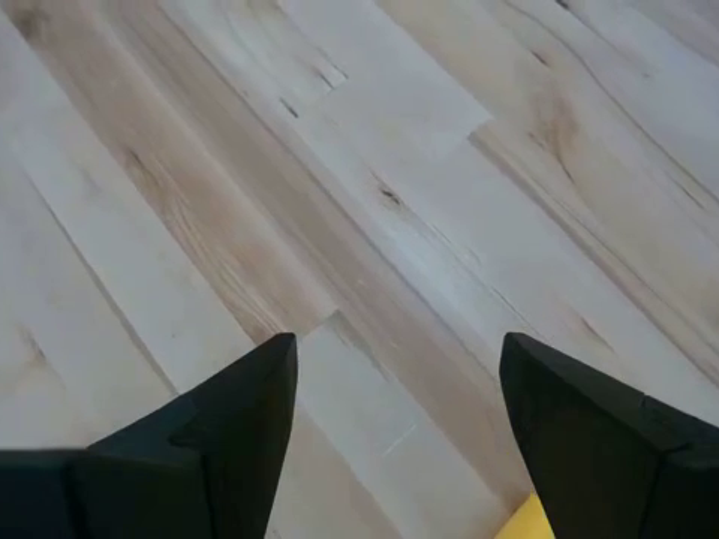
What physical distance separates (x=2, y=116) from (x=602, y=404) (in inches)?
13.54

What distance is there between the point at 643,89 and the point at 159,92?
27.1cm

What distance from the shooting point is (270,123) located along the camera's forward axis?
0.272 meters

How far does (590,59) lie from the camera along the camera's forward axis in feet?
0.888

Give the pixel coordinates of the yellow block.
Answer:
(528, 523)

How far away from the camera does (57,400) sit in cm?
24.1

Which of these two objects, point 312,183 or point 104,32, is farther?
point 104,32

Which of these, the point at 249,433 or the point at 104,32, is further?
the point at 104,32

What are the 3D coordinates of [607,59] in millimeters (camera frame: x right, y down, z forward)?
(138, -117, 270)

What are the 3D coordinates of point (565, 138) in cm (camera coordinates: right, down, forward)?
(11.0, -7.0, 26.0)

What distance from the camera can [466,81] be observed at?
0.272m

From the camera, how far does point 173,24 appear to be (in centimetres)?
29.3

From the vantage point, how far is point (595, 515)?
0.236 feet

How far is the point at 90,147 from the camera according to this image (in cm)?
27.5

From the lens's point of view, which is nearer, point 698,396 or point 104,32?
point 698,396

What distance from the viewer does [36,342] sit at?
0.818 ft

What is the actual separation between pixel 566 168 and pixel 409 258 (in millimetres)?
96
